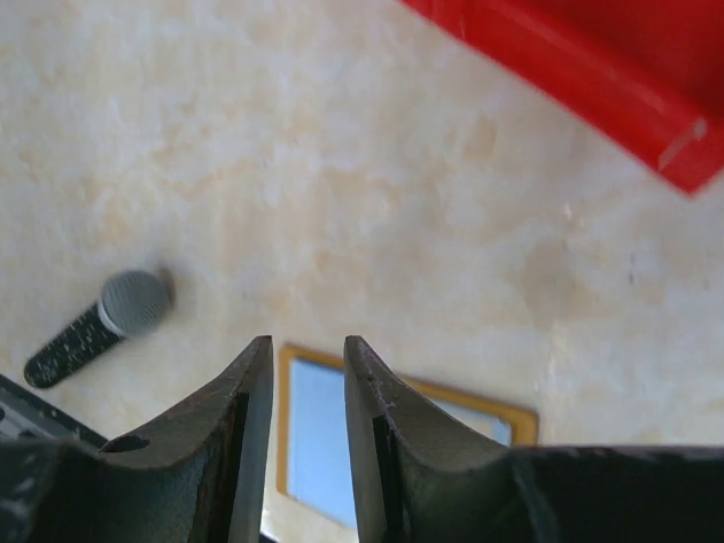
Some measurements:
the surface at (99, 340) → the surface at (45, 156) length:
21 centimetres
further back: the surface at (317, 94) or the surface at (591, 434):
the surface at (317, 94)
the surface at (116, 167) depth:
40 centimetres
